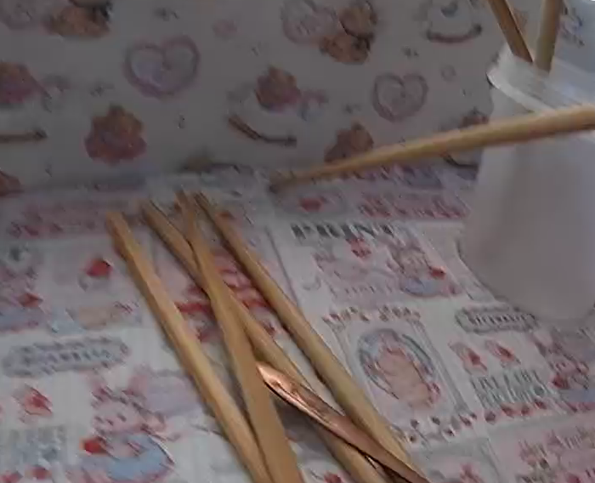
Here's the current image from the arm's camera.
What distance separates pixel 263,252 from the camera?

Relative to the camera, pixel 263,252 sits at a depth of 0.231 m.

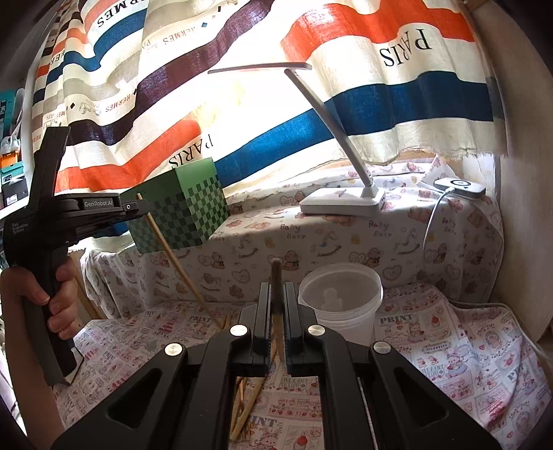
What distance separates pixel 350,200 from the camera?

Relative to the camera, pixel 350,200 sits at a depth of 0.292 m.

